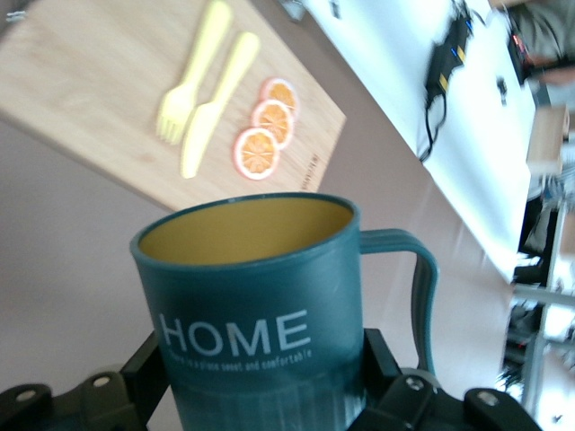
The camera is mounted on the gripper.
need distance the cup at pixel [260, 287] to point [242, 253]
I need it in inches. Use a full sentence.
The real-world distance between the cup at pixel [260, 287] and point [242, 253] is approximately 2.5 in.
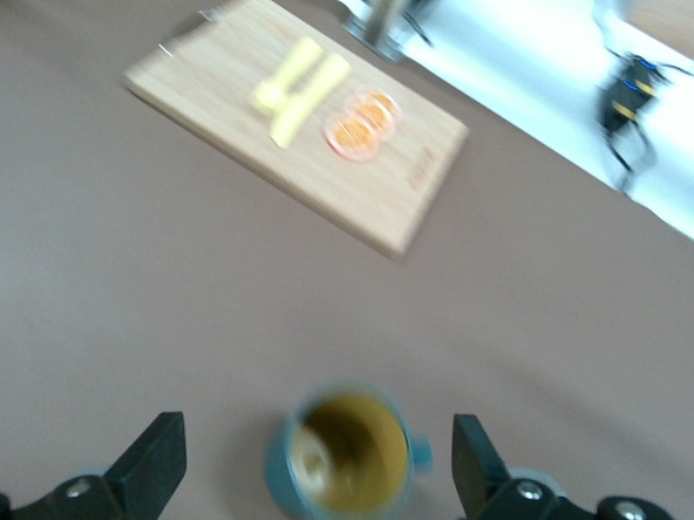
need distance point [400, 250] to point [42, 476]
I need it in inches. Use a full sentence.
The real-world distance between point [400, 250] and point [42, 476] is approximately 13.6 in.
